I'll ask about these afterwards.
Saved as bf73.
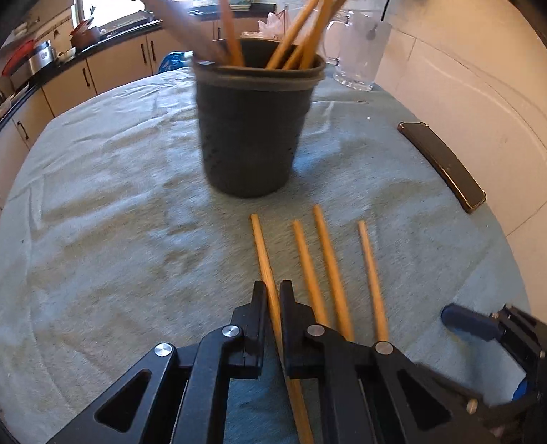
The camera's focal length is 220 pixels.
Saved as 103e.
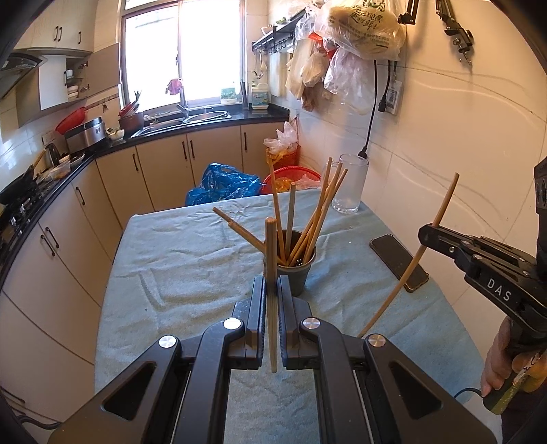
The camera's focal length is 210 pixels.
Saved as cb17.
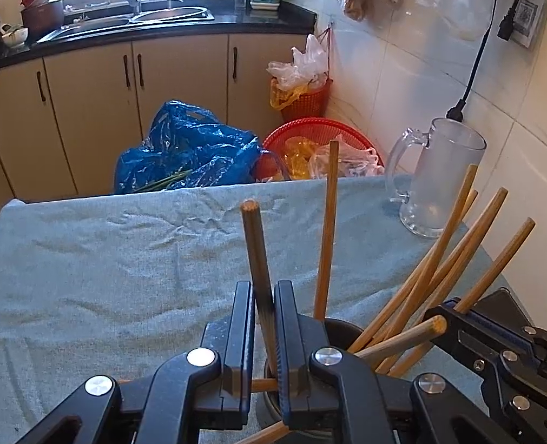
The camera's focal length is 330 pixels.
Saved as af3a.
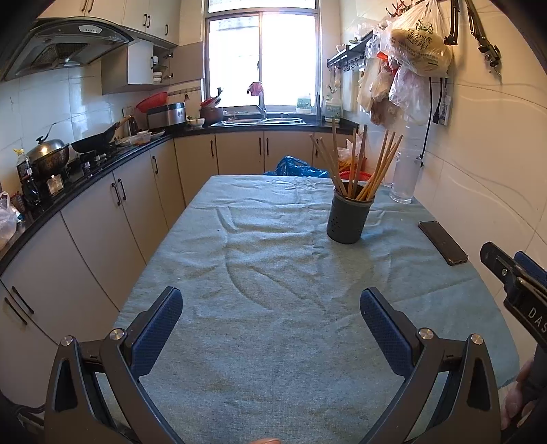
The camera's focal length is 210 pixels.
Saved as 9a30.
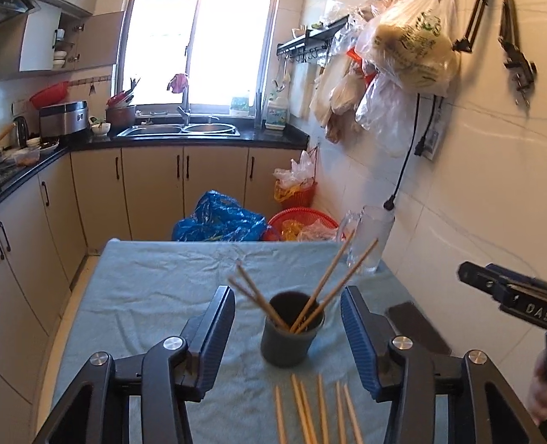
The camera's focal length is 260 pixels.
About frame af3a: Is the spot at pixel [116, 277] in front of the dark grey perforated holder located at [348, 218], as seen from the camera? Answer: nope
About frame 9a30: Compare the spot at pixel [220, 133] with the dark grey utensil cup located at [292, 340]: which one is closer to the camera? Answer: the dark grey utensil cup located at [292, 340]
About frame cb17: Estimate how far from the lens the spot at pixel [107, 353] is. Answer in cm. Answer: approximately 27.0 centimetres
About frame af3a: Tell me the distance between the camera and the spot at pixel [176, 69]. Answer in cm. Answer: approximately 148.6 centimetres
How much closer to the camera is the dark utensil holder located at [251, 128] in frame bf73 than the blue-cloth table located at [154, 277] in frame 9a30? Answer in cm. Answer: 38.0 centimetres
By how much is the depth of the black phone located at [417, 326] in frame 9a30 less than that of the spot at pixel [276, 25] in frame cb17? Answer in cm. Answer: 67.5 centimetres
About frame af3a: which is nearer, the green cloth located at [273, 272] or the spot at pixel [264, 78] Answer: the green cloth located at [273, 272]
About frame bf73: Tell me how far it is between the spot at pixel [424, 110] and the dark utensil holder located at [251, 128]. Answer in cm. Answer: approximately 51.3 centimetres
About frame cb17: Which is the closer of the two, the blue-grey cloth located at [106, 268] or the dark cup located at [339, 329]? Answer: the dark cup
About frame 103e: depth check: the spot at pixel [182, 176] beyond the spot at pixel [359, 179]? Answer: yep
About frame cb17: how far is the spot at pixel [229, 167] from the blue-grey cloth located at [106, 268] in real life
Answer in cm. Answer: approximately 32.8 centimetres
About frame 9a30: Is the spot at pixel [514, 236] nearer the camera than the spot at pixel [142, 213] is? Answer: yep
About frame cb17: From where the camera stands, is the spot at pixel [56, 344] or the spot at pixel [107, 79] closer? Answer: the spot at pixel [56, 344]
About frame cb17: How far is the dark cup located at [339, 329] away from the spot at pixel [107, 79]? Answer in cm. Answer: approximately 124.9 centimetres
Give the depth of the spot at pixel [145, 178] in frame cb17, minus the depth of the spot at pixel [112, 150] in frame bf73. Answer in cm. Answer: 49.6 centimetres
